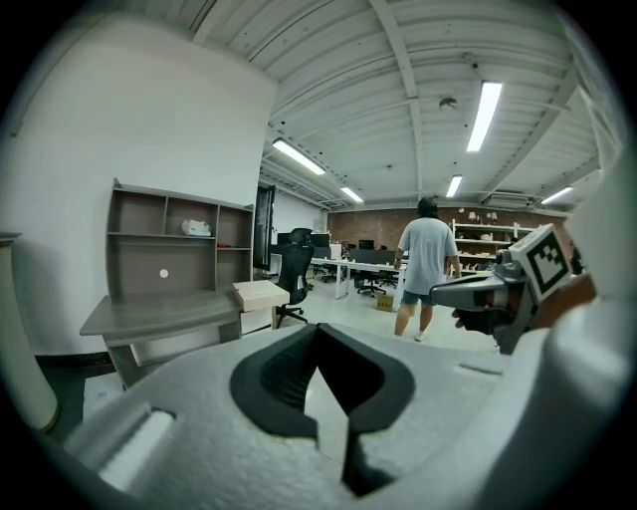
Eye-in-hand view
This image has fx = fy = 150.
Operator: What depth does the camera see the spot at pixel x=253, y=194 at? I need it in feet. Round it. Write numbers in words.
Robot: Four feet.
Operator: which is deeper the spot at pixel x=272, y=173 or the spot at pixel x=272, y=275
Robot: The spot at pixel x=272, y=275.
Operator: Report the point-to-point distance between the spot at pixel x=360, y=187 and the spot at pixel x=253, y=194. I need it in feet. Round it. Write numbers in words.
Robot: Thirteen feet.
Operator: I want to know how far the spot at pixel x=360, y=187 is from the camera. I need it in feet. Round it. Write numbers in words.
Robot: Fourteen feet.
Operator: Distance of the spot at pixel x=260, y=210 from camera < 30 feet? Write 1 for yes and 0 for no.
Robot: 1
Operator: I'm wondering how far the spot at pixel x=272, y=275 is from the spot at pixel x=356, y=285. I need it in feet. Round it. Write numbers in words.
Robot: Eight feet.
